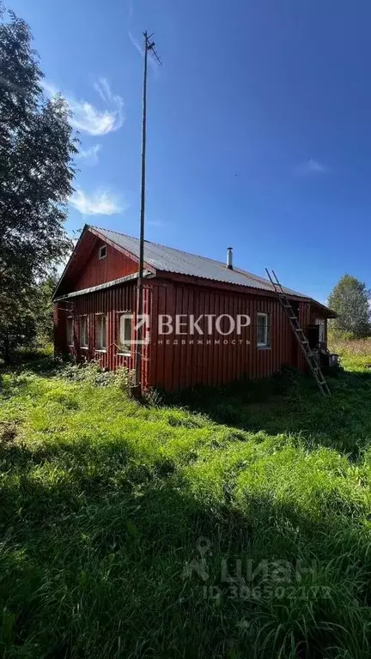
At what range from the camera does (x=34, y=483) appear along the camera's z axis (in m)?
3.26

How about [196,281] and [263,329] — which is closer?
[196,281]

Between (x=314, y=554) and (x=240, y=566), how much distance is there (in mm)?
548

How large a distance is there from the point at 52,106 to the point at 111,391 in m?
6.08

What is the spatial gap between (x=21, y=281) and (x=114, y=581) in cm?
724

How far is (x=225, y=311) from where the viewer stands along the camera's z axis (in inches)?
345

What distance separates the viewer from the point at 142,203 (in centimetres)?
695

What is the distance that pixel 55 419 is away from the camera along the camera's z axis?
5.66m

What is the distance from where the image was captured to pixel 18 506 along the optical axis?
9.40ft

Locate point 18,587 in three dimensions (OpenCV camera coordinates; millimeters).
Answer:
(-1029, 1590, 1856)

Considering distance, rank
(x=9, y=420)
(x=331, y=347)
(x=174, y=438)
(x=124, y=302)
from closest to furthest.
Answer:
1. (x=174, y=438)
2. (x=9, y=420)
3. (x=124, y=302)
4. (x=331, y=347)

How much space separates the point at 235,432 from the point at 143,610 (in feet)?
12.0

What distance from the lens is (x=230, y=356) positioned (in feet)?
29.1

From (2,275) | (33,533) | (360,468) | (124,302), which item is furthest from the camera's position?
(124,302)

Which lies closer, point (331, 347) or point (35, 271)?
point (35, 271)

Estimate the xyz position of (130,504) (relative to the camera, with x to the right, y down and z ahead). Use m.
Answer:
(-0.55, 1.73, 2.97)

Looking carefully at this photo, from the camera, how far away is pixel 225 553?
7.60 feet

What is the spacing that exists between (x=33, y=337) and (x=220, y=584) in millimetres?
16049

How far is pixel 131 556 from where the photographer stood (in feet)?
7.55

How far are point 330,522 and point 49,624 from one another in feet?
7.17

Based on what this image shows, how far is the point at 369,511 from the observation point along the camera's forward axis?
2736 mm

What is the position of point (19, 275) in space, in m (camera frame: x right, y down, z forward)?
(-4.04, -1.30, 7.32)

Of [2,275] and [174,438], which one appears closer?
[174,438]
